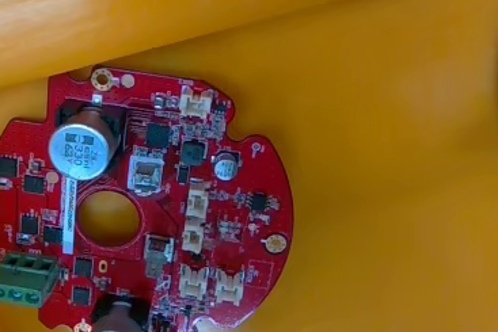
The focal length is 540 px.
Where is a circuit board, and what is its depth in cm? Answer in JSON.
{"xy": [216, 225], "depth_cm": 15.6}
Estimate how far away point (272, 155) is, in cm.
14.9
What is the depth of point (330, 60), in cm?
15.8
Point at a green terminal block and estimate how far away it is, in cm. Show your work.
Position in the image: (16, 277)
Opposite edges: (20, 303), (28, 255)
Apparent span = √((28 - 20)² + (303 - 255)²) = 49 px
Physical span ≈ 1.5 cm
Depth = focal length · physical span / apparent span = 540 · 1.5 / 49 = 16.5 cm
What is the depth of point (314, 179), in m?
0.170
